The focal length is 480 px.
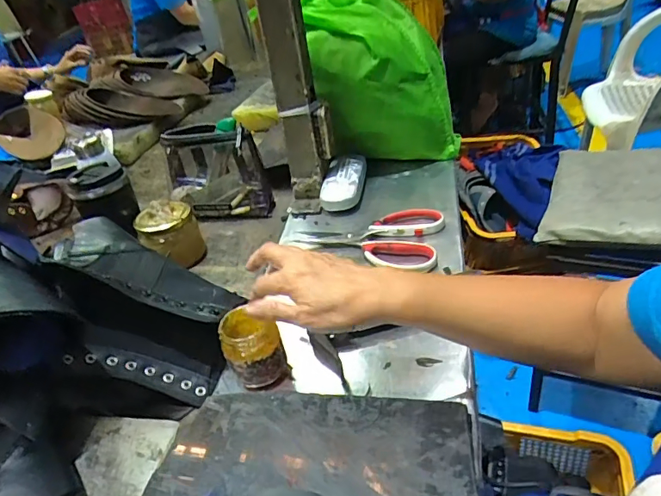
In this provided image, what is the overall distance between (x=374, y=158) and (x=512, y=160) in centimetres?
103.1

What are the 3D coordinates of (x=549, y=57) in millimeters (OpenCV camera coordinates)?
(1065, -927, 2353)

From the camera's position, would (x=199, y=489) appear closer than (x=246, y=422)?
Yes

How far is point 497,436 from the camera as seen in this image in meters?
1.08

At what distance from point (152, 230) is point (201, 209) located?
0.14 m

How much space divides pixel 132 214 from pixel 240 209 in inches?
6.92

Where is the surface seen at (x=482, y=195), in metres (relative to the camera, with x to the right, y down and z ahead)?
(0.493, -0.169, 1.570)

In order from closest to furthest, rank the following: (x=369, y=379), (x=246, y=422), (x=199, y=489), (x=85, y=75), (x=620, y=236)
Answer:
(x=199, y=489) < (x=246, y=422) < (x=369, y=379) < (x=620, y=236) < (x=85, y=75)

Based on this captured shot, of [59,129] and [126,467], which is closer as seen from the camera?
[126,467]

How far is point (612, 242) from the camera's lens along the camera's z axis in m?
0.91

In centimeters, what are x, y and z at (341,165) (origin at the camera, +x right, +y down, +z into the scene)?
(1.8, -14.1, 83.0)

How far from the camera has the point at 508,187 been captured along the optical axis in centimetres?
155.8

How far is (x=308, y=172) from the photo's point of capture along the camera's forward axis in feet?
2.55

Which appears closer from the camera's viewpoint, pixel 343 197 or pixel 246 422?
pixel 246 422

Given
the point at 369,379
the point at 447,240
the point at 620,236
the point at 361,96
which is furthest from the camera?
the point at 620,236

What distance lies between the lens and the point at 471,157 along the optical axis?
5.669 ft

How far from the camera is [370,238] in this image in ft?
2.21

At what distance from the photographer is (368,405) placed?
0.42m

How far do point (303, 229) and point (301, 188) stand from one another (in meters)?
0.09

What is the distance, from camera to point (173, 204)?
70.8 cm

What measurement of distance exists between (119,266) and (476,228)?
118.4cm

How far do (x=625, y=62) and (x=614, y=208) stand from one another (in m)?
1.26

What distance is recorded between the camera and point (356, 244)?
2.214 feet
